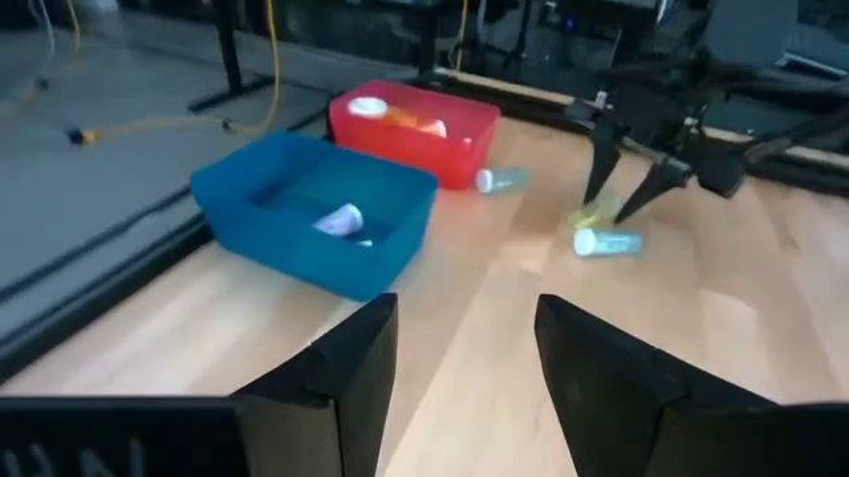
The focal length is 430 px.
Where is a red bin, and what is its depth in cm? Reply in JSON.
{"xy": [449, 157], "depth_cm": 48.1}
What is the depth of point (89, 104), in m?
2.69
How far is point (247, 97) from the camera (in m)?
3.00
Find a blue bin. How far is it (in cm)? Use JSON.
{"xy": [287, 179], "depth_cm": 46.2}
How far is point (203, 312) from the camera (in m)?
0.33
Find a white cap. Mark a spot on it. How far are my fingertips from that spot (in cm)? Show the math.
Where the fingertips would meet: pixel (468, 318), depth ≈ 11.0 cm
White cap: pixel (366, 106), depth ≈ 50.7 cm
Ahead = object depth - fingertip depth = 50.7 - 11.0 = 39.7 cm
Right of the fingertips ≈ -8.3 cm
Down from the fingertips ≈ -18.1 cm
Total distance = sqrt(ahead^2 + right^2 + down^2) = sqrt(39.7^2 + (-8.3)^2 + (-18.1)^2) = 44.4 cm
